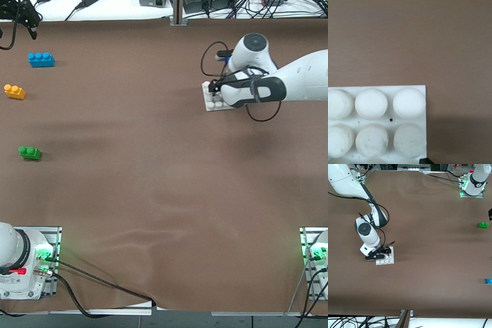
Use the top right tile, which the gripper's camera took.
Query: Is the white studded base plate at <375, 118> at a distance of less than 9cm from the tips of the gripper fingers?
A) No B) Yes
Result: B) Yes
